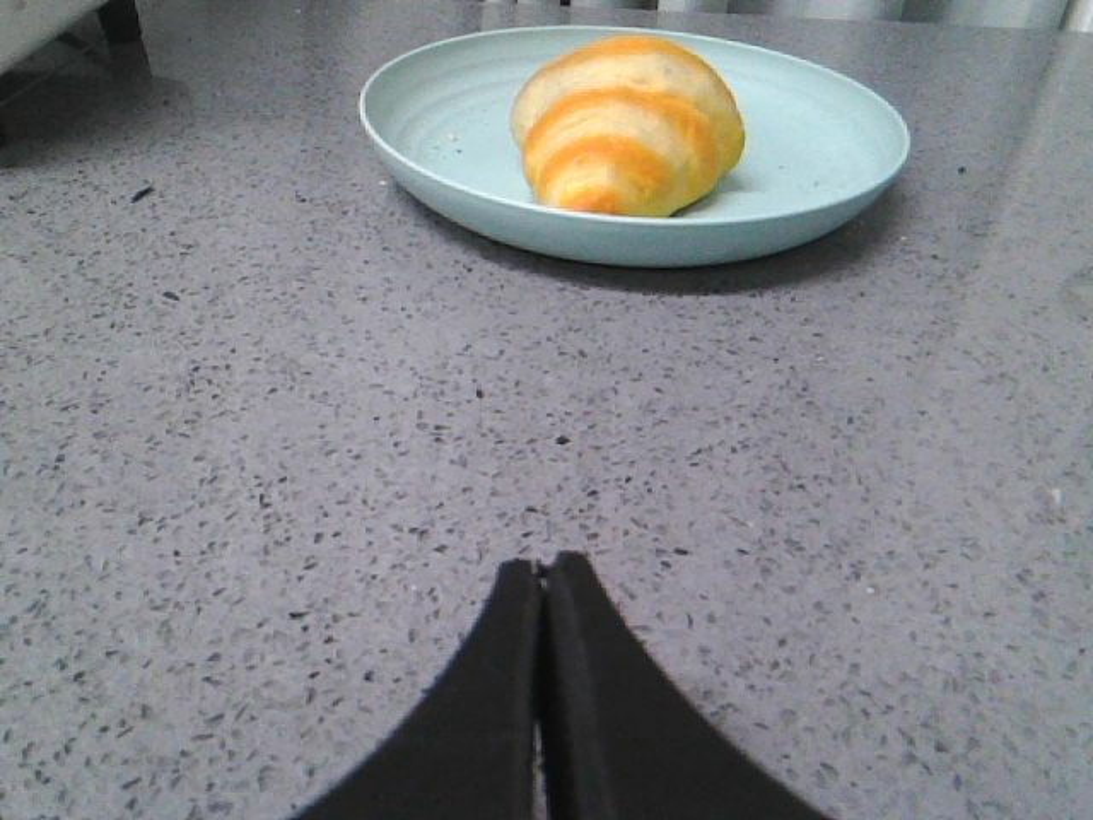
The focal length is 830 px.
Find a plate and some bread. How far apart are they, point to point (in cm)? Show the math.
Plate: pixel (829, 144), depth ≈ 34.2 cm
Bread: pixel (627, 127), depth ≈ 27.2 cm
Gap across the image ≈ 8.9 cm
Depth gap = 34.2 - 27.2 = 7.0 cm
Straight-line distance = √(gap across the image² + depth gap²) = √(8.9² + 7.0²) = 11.3 cm
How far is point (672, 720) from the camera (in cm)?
7.5
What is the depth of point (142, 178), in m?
0.311
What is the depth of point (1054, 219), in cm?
31.8
